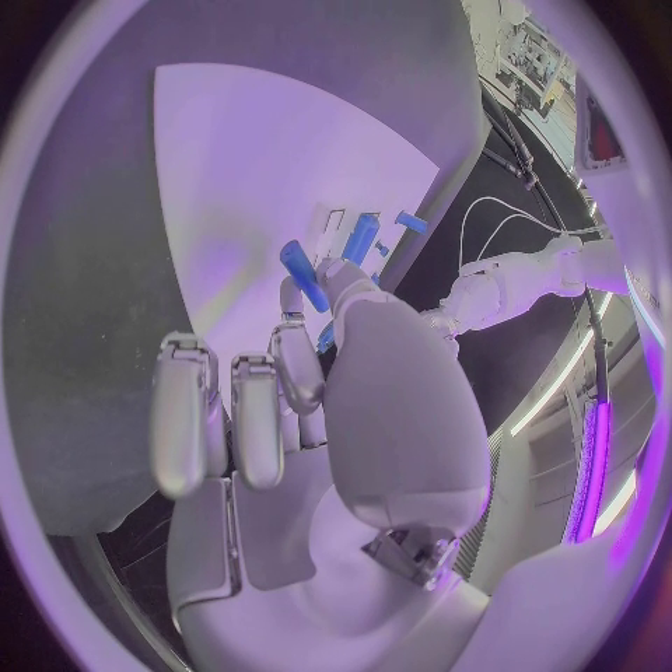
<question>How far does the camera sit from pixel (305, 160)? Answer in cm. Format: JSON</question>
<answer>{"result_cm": 10.2}</answer>
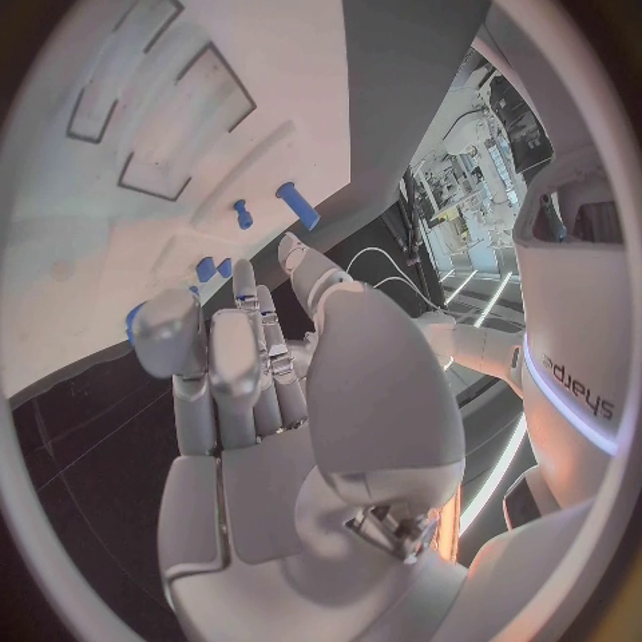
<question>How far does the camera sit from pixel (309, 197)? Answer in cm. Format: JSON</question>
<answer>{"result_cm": 22.6}</answer>
